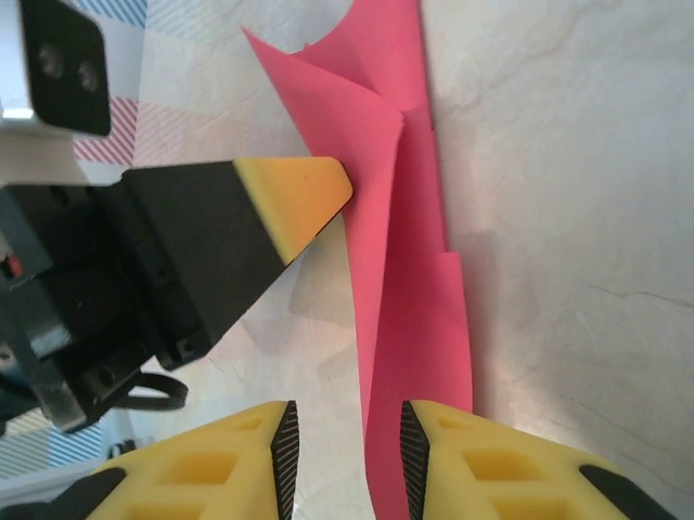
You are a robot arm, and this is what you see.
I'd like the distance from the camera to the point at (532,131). About 10.1cm
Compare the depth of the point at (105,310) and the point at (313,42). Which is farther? The point at (313,42)
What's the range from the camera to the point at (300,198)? About 13.4cm
